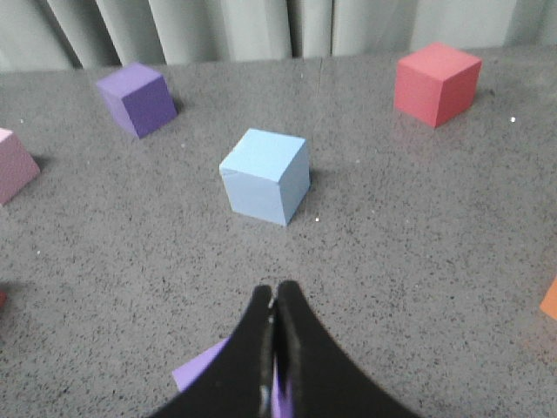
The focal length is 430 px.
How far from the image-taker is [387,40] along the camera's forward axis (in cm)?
61.5

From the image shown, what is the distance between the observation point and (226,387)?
0.07 metres

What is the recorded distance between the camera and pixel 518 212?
38.2 centimetres

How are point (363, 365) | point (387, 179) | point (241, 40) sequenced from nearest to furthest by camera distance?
point (363, 365) → point (387, 179) → point (241, 40)

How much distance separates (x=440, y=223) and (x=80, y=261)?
0.33 meters

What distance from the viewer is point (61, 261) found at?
1.333ft

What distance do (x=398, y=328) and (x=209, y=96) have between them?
393 mm

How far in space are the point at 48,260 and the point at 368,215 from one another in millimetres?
305

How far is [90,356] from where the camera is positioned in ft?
1.10

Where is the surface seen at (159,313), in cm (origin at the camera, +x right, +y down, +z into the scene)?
(-9.6, 9.4, 35.5)

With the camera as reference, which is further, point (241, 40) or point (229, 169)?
point (241, 40)

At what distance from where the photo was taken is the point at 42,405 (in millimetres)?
314

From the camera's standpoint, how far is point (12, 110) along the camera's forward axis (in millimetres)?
615

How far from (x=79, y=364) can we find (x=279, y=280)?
16.7 cm

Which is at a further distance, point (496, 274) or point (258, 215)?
point (258, 215)

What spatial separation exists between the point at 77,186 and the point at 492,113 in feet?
1.53

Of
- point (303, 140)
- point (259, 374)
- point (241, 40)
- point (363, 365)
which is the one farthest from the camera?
point (241, 40)

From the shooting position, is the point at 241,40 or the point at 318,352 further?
the point at 241,40

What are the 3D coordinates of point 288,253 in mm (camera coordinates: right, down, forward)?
(11, 49, 381)

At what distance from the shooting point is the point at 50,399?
0.32 meters

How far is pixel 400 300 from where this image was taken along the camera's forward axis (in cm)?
33.7

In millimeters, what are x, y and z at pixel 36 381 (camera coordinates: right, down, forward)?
(-181, 138, 327)

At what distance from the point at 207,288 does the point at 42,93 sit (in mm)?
459
